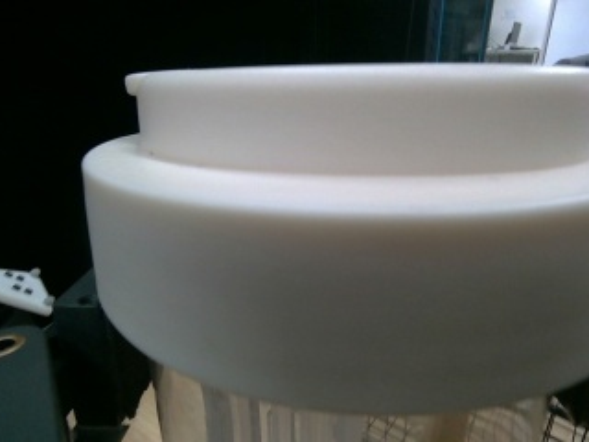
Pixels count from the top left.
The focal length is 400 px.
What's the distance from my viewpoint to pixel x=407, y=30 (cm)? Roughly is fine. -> From the viewpoint of this photo, pixel x=407, y=30 is 125 cm away.
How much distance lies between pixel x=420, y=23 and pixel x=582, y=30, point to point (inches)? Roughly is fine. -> Measured point to point, pixel x=420, y=23 and pixel x=582, y=30 are 151 in apart.
